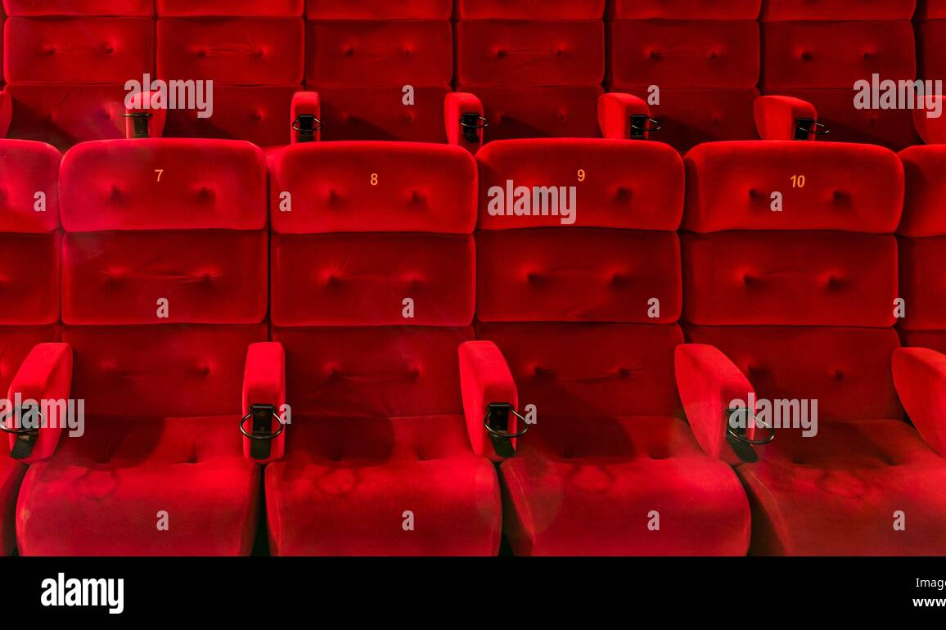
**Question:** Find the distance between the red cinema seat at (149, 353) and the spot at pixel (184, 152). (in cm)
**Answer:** 44.0 cm

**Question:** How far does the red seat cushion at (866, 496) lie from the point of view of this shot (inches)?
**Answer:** 105.8 in

